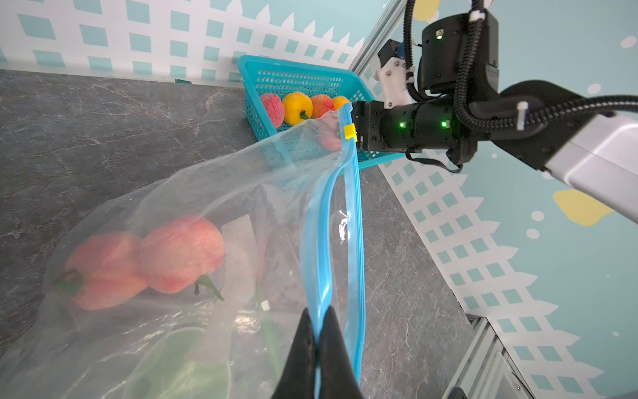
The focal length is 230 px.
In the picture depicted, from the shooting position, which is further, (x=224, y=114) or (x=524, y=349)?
(x=524, y=349)

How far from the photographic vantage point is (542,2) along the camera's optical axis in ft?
1.365

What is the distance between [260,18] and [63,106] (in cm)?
36.3

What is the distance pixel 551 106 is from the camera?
0.184m

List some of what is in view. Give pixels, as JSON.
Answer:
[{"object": "clear zip-top bag", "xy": [234, 190]}, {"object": "yellow slider", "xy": [349, 132]}]

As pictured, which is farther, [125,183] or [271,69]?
[271,69]

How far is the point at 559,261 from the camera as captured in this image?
0.473m

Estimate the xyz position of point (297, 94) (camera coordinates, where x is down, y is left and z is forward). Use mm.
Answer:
(-220, 48, 509)

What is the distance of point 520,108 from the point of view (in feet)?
0.627

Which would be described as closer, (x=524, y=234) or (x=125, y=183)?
(x=125, y=183)

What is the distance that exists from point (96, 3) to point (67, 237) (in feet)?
1.052

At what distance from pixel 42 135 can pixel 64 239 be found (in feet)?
0.476

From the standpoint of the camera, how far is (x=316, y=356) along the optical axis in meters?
0.077

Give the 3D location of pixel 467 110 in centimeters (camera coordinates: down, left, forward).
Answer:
(-8.2, -14.6, 22.6)

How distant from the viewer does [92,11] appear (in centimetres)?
33.5

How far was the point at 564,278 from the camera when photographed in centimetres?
47.4

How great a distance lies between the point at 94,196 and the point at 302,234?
1.166 feet

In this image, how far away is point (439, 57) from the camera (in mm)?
233
